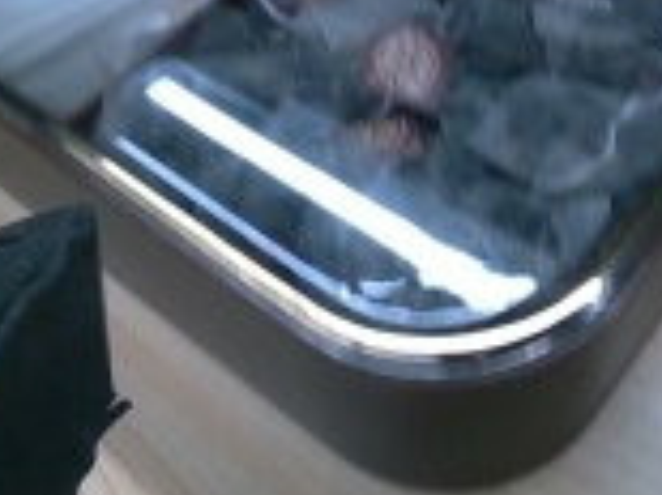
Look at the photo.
depth from camera for pixel (57, 492)
Its depth is about 8.5 cm.
For this image, determine the depth of pixel (134, 2).
It's roughly 23.2 cm from the lens.
Using depth, how far is pixel (57, 492) from pixel (600, 343)?
Roughly 11.3 cm in a straight line.
